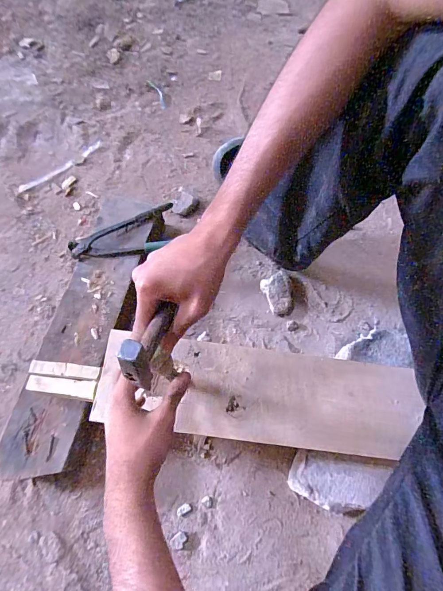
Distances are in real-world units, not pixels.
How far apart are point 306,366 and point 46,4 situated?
4.224 feet

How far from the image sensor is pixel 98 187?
820 mm

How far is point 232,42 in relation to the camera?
1.00 m

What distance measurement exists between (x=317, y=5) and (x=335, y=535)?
133.5cm

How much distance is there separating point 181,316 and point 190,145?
66.5cm

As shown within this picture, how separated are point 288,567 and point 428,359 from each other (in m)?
0.42

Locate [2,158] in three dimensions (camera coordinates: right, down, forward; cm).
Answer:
(-53.9, -33.7, 86.4)

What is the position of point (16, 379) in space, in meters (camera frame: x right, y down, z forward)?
(-0.390, 0.159, 0.665)

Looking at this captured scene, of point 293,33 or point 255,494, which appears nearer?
point 255,494

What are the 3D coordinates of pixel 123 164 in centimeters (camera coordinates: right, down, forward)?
(-23.8, -32.0, 85.3)

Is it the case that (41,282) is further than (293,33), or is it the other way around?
(293,33)

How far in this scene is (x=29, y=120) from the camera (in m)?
0.90

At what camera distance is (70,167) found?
84.5 cm

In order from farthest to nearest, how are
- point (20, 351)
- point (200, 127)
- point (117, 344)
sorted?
point (200, 127) > point (20, 351) > point (117, 344)

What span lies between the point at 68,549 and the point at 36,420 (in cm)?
21.4

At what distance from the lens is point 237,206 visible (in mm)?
329

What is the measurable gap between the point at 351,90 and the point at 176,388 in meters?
0.34

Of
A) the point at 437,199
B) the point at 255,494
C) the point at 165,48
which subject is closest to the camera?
the point at 437,199

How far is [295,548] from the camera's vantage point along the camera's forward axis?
1.894ft

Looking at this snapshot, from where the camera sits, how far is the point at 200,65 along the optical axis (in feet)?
3.19

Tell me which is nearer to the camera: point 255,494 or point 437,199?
point 437,199

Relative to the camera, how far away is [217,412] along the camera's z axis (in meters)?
0.52

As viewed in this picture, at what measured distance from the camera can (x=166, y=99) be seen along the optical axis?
0.93 metres
